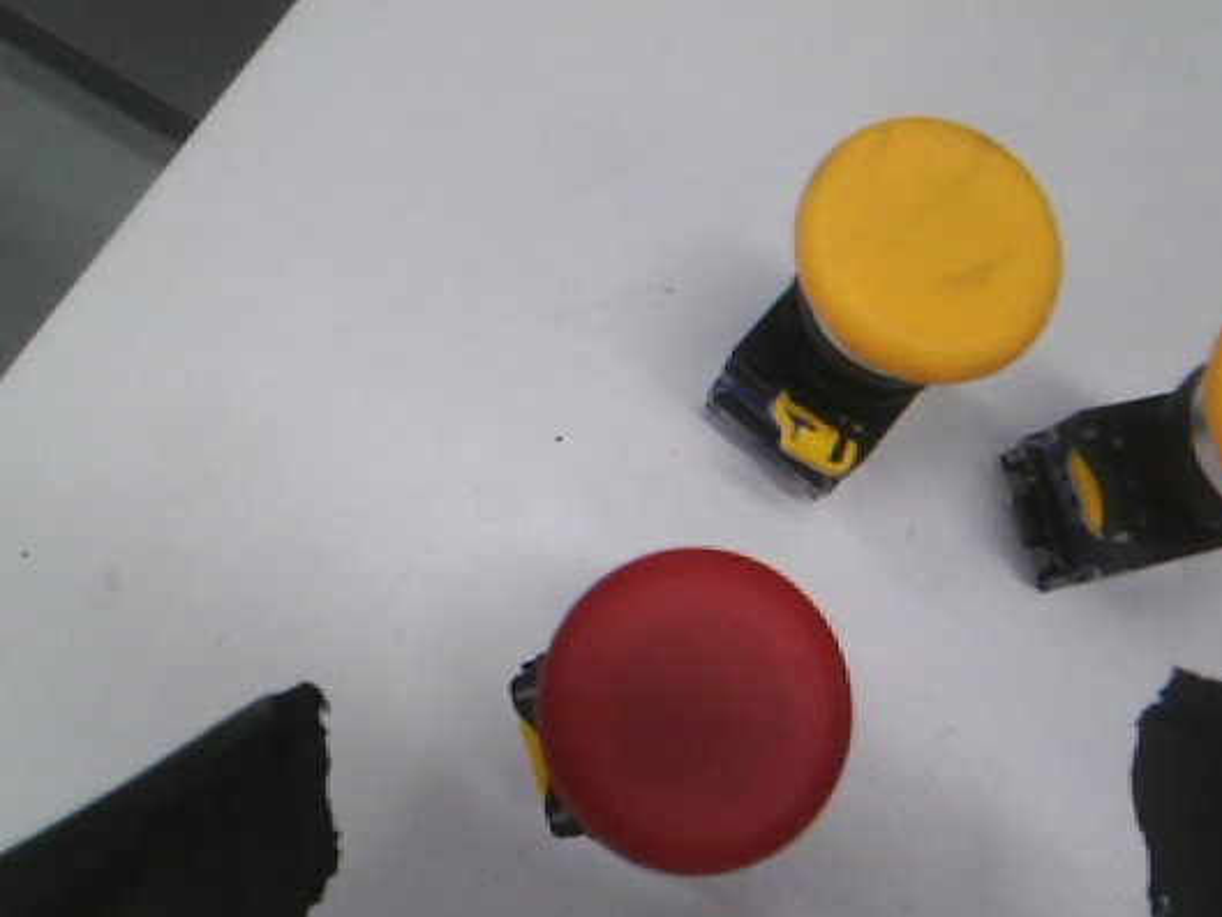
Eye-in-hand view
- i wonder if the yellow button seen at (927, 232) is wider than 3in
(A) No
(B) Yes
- A
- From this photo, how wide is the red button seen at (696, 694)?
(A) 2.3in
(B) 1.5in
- B
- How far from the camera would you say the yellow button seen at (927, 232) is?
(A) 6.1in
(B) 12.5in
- A
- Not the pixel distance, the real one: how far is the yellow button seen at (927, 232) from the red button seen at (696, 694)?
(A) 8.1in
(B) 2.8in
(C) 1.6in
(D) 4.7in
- B
